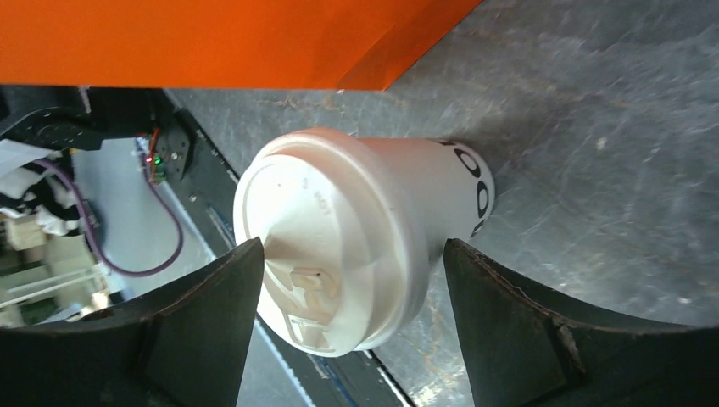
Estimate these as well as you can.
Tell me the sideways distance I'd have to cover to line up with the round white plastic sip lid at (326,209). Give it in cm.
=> Should be 0.9 centimeters left.
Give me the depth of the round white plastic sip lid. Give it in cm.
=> 11.9 centimeters or so.
